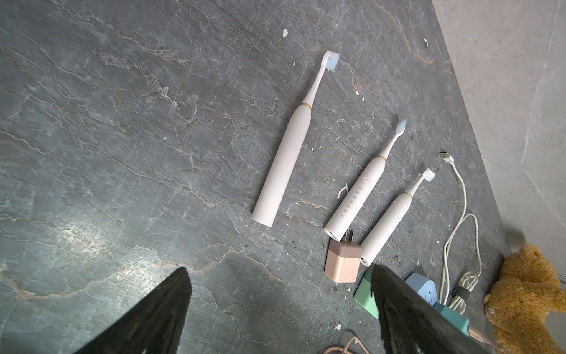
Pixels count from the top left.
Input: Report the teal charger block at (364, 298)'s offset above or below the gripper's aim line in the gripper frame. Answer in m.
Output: Down 0.197 metres.
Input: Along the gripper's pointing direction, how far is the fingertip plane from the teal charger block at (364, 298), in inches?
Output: 4.5 inches.
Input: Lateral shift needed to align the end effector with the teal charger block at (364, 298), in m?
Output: Right 0.119 metres.
